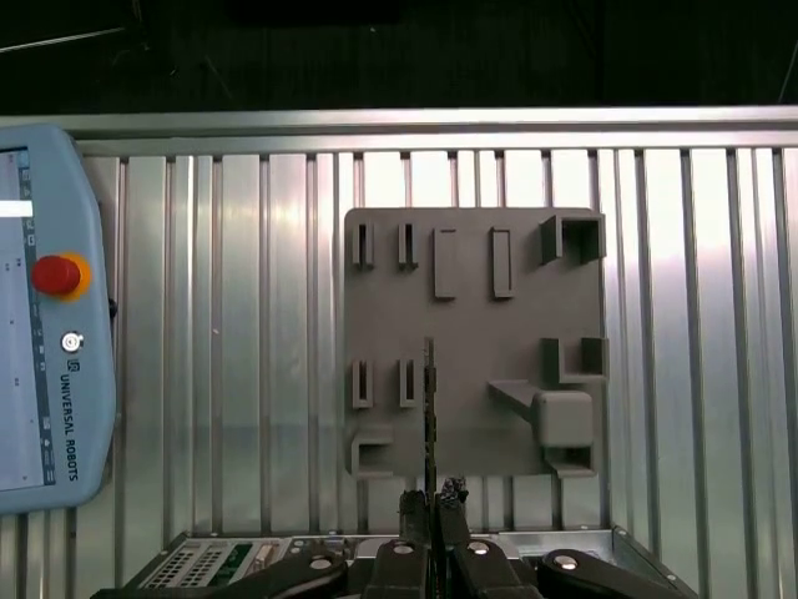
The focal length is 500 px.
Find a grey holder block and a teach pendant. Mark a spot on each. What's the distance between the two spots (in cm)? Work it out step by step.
Grey holder block: pixel (499, 374), depth ≈ 39.9 cm
Teach pendant: pixel (49, 325), depth ≈ 37.0 cm
Offset in the image plane ≈ 34.9 cm
Depth offset = 39.9 - 37.0 = 2.9 cm
Total distance = sqrt(offset in the image plane^2 + depth offset^2) = sqrt(34.9^2 + 2.9^2) = 35.0 cm
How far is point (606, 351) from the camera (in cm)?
36.2
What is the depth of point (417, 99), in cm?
123.3
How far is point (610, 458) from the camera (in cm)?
40.2
